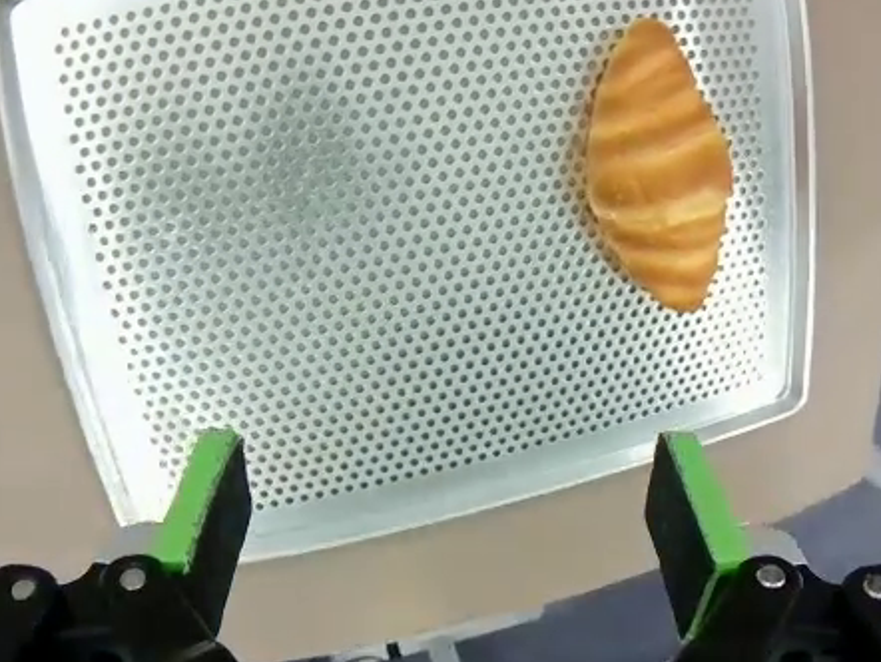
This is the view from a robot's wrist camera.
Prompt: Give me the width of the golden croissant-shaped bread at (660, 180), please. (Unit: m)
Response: approximately 0.068 meters

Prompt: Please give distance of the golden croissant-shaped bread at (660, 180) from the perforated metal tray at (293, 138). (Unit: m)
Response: approximately 0.167 meters

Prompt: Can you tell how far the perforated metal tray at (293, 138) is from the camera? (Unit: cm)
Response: approximately 32.3 centimeters

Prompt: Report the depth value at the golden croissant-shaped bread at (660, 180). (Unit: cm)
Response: approximately 31.5 centimeters

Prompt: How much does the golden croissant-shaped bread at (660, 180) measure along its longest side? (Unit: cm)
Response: approximately 13.4 centimeters

